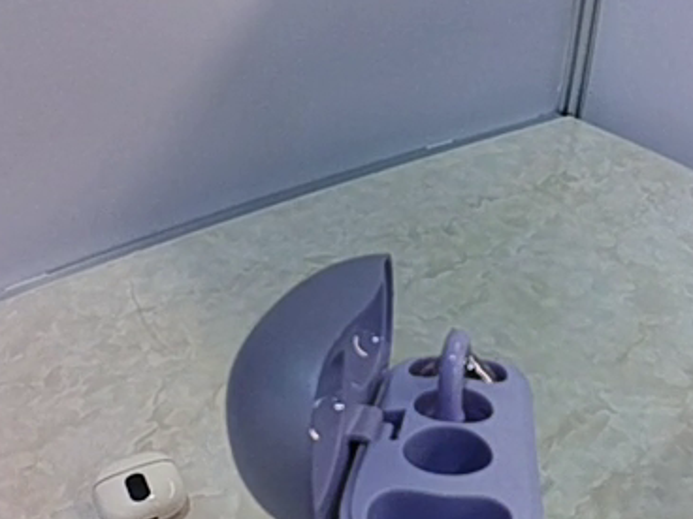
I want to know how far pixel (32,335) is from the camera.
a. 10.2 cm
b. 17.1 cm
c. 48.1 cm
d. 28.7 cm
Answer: c. 48.1 cm
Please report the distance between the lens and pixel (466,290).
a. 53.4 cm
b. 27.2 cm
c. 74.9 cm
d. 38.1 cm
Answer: a. 53.4 cm
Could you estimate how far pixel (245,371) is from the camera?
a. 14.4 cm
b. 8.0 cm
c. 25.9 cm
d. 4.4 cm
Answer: b. 8.0 cm
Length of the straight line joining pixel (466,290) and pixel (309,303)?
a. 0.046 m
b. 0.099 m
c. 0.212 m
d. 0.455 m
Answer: d. 0.455 m
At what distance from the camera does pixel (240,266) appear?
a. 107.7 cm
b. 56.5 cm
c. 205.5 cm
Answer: b. 56.5 cm
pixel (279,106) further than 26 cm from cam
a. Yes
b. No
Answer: a. Yes
